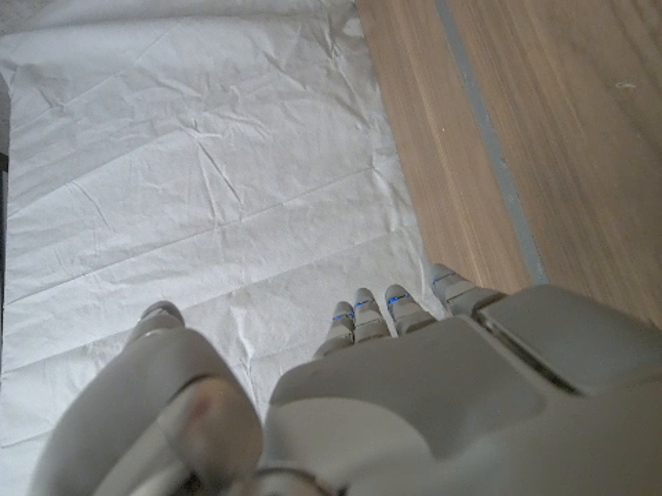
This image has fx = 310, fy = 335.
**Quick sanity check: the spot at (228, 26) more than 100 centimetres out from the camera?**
No

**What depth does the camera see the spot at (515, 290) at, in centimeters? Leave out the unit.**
26.3

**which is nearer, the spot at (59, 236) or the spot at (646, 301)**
spot at (646, 301)

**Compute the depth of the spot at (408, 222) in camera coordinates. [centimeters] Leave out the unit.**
51.5

